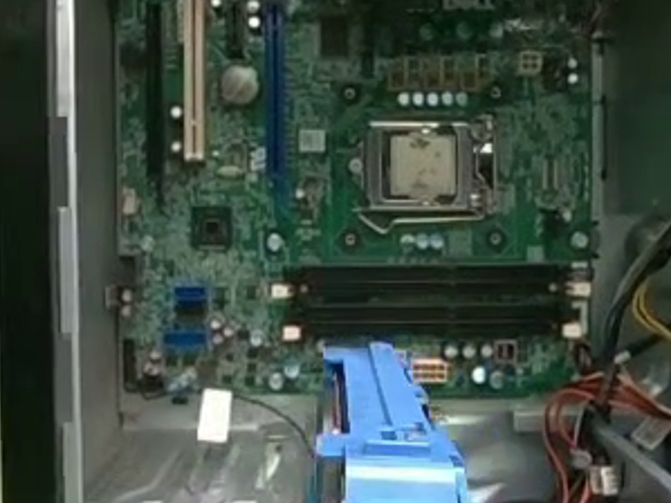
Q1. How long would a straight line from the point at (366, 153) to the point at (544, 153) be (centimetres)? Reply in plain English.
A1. The real-world distance between the point at (366, 153) and the point at (544, 153) is approximately 9.2 cm.

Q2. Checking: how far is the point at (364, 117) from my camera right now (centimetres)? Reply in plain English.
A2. In camera coordinates, the point at (364, 117) has a depth of 45.8 cm.

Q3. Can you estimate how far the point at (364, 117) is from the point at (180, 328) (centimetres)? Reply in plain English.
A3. The Euclidean distance from the point at (180, 328) to the point at (364, 117) measures 14.5 cm.

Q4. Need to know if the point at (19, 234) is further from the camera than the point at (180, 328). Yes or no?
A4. No.

